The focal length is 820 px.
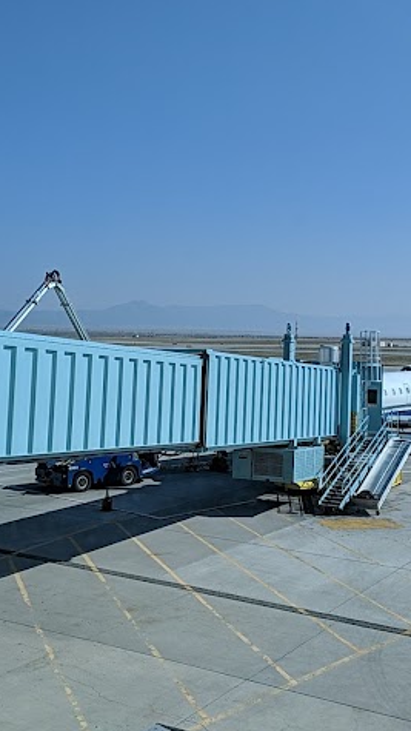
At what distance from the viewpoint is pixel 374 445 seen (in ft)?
106

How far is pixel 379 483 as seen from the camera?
29.1 m

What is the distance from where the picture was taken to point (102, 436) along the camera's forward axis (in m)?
17.9

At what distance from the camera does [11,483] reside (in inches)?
1331

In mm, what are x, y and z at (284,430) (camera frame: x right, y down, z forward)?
(2557, 2103, 26623)

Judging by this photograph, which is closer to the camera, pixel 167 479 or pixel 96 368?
pixel 96 368

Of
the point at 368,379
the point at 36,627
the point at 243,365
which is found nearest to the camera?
the point at 36,627

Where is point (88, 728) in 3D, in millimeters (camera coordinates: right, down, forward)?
(-1684, 5239, 12004)

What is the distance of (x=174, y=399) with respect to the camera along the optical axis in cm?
2048

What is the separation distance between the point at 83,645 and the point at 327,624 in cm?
484

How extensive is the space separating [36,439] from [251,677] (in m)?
5.98

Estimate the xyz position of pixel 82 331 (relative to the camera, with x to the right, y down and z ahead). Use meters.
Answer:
(-3.66, -1.01, 24.40)

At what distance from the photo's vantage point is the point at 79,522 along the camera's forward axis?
2593cm

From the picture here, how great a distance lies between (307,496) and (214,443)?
9444 millimetres

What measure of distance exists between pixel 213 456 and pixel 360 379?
10942 mm

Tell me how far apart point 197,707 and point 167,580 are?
6787 mm

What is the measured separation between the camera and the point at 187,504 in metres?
29.2

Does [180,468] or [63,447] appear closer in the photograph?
[63,447]

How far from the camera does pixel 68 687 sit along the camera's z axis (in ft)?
44.2

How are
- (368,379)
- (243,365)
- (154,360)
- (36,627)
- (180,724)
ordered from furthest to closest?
(368,379), (243,365), (154,360), (36,627), (180,724)

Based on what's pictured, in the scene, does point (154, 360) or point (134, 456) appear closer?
point (154, 360)

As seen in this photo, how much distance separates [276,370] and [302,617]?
10.1 meters

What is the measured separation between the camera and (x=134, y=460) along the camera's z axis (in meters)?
32.9
